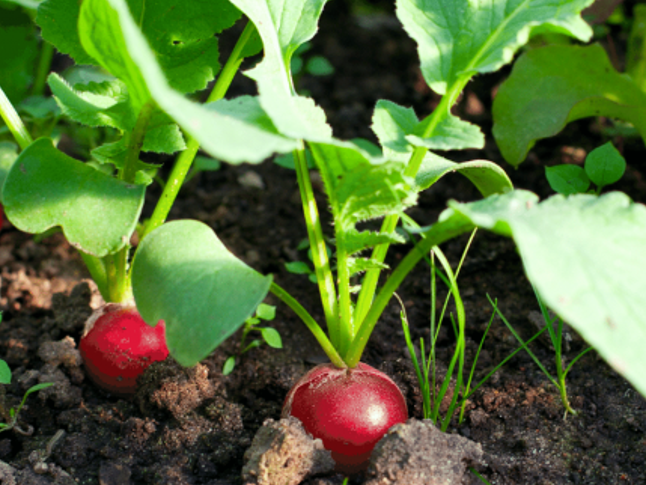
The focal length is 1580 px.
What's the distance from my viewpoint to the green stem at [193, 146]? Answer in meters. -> 0.381
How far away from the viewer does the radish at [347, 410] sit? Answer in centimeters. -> 35.5
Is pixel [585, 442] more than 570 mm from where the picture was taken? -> nope
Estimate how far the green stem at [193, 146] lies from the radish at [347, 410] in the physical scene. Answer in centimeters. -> 7.6
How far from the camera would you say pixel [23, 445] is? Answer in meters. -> 0.379
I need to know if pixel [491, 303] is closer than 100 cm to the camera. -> yep
